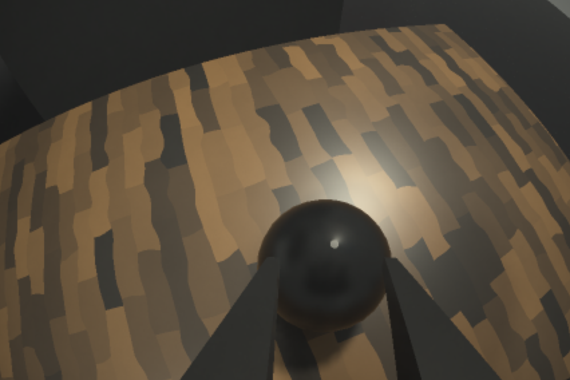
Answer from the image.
L/R offset from the jaws to the spot at (468, 252): Right by 10.6 cm.
distance from fingertips to the ball: 2.3 cm.
range to the spot at (125, 95) from gripper tips: 25.9 cm.
forward reach from the gripper tips to the spot at (468, 252): 6.8 cm.
